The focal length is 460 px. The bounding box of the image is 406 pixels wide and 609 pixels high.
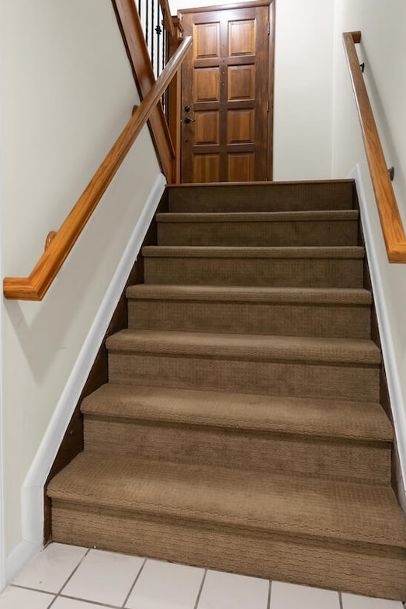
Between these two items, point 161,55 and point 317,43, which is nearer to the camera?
point 161,55

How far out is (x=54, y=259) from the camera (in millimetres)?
1329

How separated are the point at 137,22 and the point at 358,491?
2255mm

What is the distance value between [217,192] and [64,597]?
7.28 feet

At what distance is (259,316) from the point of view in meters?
2.03

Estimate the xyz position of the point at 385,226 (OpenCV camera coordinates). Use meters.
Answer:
(0.48, -0.20, 1.22)

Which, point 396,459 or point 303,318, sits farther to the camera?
point 303,318

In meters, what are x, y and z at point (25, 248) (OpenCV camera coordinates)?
(-0.53, -0.17, 1.36)

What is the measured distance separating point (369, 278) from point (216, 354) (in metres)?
0.76

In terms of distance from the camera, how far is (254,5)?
4318 mm

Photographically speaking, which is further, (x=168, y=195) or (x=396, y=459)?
(x=168, y=195)

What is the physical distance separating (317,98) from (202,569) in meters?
4.06

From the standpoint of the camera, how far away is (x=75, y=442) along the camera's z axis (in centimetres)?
164

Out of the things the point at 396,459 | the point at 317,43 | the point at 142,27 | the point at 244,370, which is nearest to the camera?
the point at 396,459

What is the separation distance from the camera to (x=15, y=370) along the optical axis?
1.32 meters

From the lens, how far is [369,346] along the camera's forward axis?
69.4 inches

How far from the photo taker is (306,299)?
1970 millimetres

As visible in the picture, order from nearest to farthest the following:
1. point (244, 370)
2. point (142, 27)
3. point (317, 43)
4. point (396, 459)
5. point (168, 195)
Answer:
point (396, 459) → point (244, 370) → point (142, 27) → point (168, 195) → point (317, 43)

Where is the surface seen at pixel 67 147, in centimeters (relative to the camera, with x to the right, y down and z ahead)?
(-48, -55, 162)

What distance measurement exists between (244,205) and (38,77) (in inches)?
60.4

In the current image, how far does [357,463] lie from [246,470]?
0.37 meters

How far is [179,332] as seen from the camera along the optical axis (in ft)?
6.78

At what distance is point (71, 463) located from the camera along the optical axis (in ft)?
5.20
